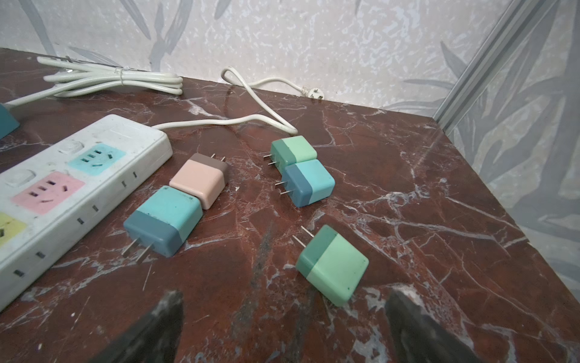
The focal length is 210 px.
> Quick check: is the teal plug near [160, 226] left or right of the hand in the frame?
left
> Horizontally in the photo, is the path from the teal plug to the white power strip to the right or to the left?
left
